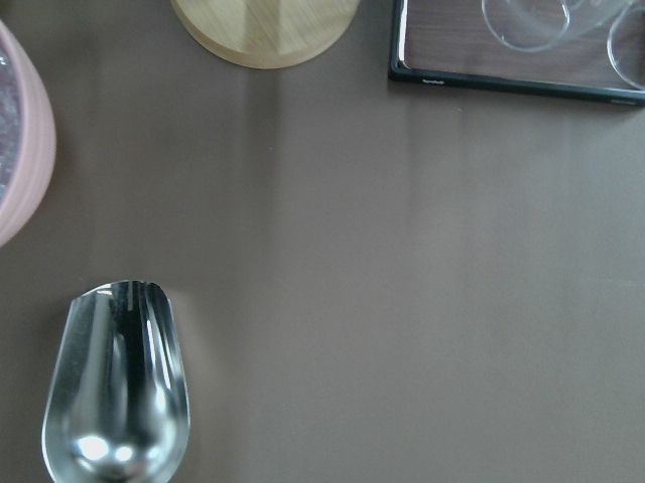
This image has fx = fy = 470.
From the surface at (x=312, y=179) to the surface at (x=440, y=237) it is 106 millimetres.
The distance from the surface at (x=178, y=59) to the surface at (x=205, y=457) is 297 millimetres.
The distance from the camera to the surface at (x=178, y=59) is 348 millimetres.
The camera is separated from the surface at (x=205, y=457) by 345 millimetres.
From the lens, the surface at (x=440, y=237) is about 352 millimetres away.
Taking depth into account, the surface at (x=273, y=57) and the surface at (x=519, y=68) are 184 millimetres apart.
